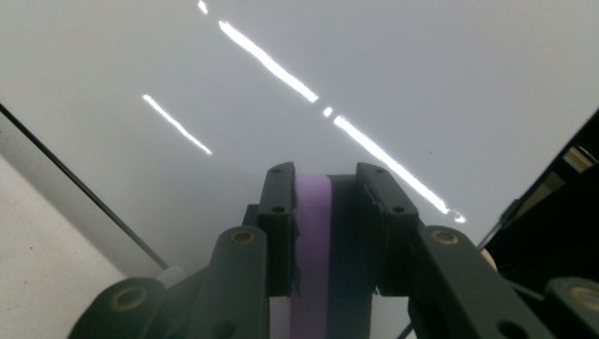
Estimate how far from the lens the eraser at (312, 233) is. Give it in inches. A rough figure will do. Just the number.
4
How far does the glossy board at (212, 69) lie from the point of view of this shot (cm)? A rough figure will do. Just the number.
16
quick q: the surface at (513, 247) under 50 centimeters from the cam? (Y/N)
N
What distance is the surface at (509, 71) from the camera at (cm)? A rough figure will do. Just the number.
16
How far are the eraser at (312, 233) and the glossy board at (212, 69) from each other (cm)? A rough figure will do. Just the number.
11
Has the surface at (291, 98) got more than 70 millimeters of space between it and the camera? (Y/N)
Y
